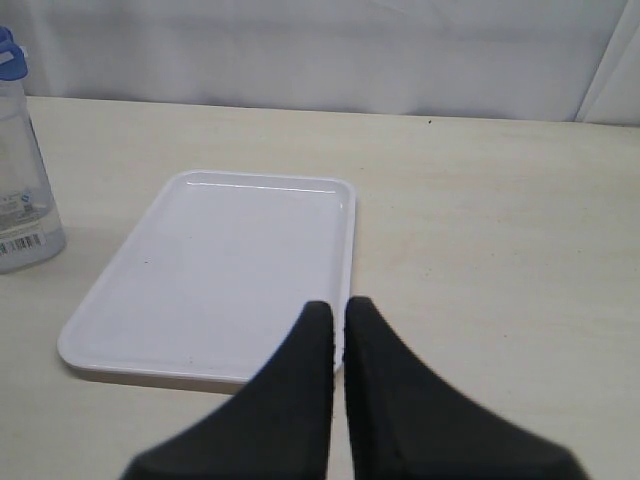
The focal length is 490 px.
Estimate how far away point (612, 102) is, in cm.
70.2
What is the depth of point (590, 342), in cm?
37.6
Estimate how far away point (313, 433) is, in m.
0.061
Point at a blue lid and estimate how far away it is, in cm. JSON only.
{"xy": [18, 67], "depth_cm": 36.4}
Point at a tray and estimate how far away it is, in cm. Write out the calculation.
Location: (207, 285)
Opposite edges: (107, 267), (349, 285)
Apparent span = √((349 − 107)² + (285 − 267)²) = 243 px
Physical span ≈ 20.5 cm
Distance from the camera = focal length × physical span ÷ apparent span = 490 × 20.5 ÷ 243 = 41.3 cm
